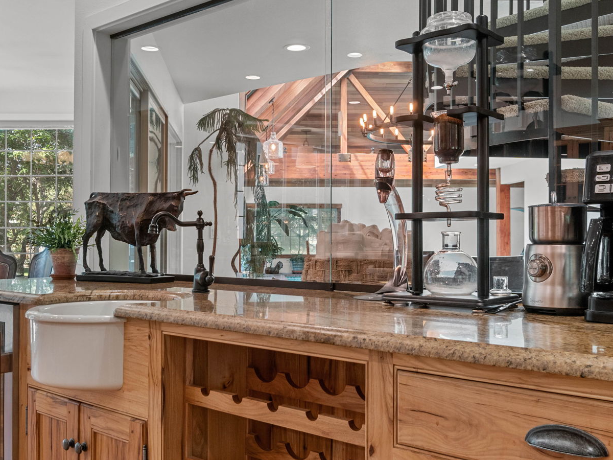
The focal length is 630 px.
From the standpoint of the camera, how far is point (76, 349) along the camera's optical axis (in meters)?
1.64

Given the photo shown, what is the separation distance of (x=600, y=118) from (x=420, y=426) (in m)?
1.02

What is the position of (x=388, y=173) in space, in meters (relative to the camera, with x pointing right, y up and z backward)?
(0.23, 0.16, -1.85)

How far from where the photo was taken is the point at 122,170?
9.43ft

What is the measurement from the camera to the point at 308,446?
180 cm

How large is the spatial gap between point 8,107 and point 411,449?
265 inches

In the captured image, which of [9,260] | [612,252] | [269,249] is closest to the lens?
[612,252]

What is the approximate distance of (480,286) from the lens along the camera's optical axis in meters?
1.50

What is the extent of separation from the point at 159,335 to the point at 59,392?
18.3 inches

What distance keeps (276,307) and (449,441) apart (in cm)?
65

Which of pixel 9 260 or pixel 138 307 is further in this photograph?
pixel 9 260

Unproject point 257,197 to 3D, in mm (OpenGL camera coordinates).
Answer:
(-183, 120, -2327)

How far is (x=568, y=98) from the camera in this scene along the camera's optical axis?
1.74 metres

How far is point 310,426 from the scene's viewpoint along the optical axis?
136cm

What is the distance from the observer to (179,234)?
8.68ft

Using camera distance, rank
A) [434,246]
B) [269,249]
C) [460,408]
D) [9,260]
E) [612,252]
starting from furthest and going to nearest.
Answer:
[9,260], [269,249], [434,246], [612,252], [460,408]

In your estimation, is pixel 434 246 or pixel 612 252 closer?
pixel 612 252

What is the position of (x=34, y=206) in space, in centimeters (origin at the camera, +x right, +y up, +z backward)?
(-296, 25, -667)

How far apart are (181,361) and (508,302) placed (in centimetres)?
83

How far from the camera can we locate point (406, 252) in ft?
6.12

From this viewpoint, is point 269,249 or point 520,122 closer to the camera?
point 520,122

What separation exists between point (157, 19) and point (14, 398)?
5.61 feet

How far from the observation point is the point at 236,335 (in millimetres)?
1404
